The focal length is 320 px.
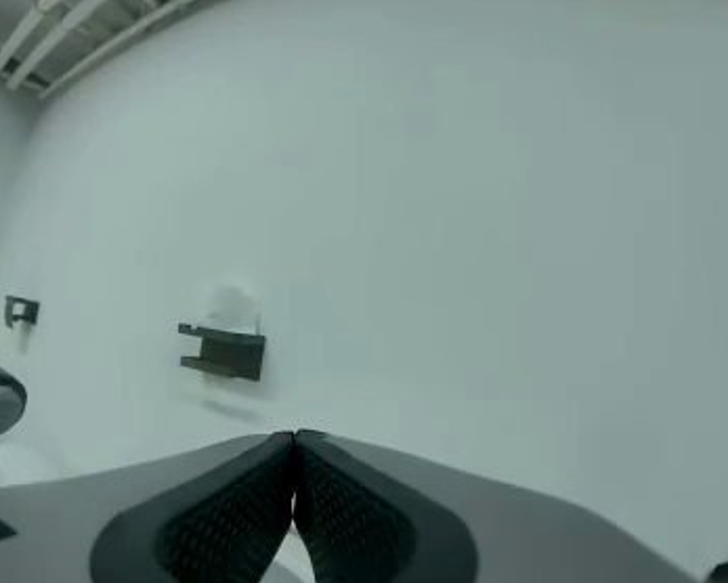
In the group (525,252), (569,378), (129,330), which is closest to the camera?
(569,378)

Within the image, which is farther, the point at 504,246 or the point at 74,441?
the point at 74,441

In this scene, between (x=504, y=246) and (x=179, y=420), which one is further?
(x=179, y=420)

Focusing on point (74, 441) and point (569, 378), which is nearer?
point (569, 378)

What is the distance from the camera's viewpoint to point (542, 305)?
0.533m

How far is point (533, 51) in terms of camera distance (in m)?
0.619

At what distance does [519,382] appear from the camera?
20.39 inches

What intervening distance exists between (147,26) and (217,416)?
183.0 centimetres

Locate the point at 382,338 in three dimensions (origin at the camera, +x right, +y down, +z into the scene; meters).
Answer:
(0.036, 0.087, 0.583)

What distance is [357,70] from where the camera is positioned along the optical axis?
0.718 meters

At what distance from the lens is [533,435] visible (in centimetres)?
49.6

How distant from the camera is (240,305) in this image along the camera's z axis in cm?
61.2

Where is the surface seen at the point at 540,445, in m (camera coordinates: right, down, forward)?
(0.301, 0.256, 0.489)

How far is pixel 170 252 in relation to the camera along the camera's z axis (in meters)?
0.742

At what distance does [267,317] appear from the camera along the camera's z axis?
64.3 cm

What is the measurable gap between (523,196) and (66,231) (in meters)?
1.538

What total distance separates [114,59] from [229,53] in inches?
41.30

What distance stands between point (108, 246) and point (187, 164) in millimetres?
401

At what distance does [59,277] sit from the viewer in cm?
86.7

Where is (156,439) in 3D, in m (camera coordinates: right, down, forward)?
(-0.500, 0.382, 0.642)

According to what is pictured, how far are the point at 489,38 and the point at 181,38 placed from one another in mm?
1241

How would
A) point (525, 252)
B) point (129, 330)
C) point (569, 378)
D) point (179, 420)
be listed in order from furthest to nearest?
point (129, 330)
point (179, 420)
point (525, 252)
point (569, 378)

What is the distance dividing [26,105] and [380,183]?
2.787 metres
